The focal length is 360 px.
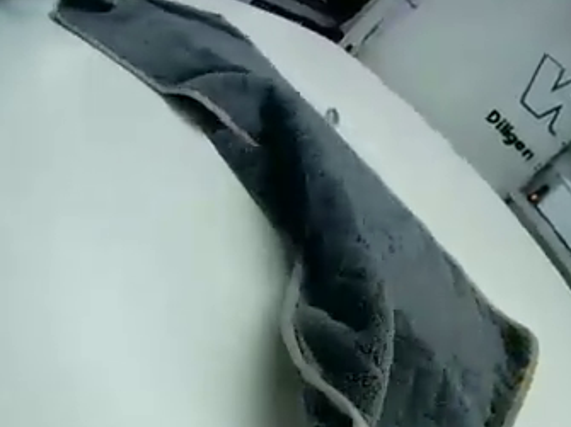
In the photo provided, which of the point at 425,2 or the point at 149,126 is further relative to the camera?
the point at 425,2

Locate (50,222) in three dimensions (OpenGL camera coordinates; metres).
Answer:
(-0.117, 0.003, -0.152)

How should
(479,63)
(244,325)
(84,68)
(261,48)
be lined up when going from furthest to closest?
1. (479,63)
2. (261,48)
3. (84,68)
4. (244,325)

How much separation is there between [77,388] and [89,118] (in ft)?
0.615

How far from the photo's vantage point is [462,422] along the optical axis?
0.484 ft

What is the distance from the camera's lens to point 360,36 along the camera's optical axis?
2497mm

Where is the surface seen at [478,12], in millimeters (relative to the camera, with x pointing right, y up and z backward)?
(1355, 1682, -2217)

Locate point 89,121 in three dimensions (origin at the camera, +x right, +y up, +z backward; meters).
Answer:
(-0.138, 0.072, -0.223)

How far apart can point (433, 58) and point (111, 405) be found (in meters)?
2.975

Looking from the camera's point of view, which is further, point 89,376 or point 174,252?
point 174,252

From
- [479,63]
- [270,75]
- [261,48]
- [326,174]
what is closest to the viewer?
[326,174]

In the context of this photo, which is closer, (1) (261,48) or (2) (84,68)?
(2) (84,68)

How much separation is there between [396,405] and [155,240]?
149mm

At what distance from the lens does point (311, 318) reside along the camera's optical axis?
0.159 metres

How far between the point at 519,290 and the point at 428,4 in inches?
111.42

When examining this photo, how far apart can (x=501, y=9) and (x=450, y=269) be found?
2846mm

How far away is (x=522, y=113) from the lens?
2142 millimetres

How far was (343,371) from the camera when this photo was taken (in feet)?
0.436

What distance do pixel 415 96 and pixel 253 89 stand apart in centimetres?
269.4

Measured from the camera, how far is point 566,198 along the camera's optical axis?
165.6 cm

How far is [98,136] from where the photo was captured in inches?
8.47

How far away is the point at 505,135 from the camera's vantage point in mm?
2239

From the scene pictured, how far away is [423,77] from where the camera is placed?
2.579 metres
